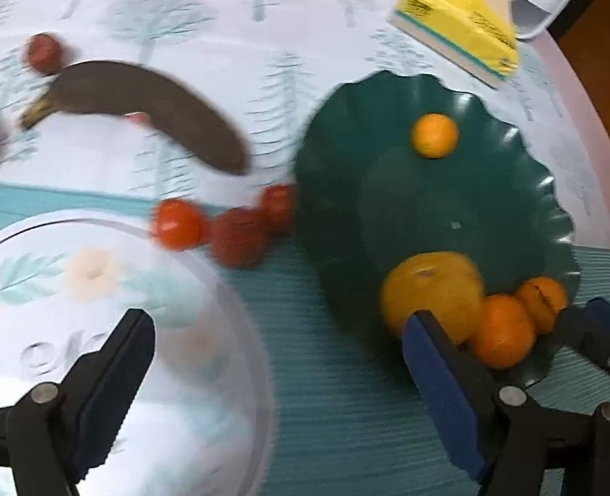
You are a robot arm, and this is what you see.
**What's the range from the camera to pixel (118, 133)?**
Roughly 21.3 cm from the viewpoint.

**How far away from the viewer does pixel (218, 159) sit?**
That's 20.7 cm.

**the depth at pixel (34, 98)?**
The camera is 20.2 cm from pixel (34, 98).

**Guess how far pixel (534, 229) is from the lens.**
It's 27.5 cm away.

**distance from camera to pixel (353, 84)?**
Close to 24.7 cm.

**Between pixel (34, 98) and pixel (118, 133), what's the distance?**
7.5 cm or so.

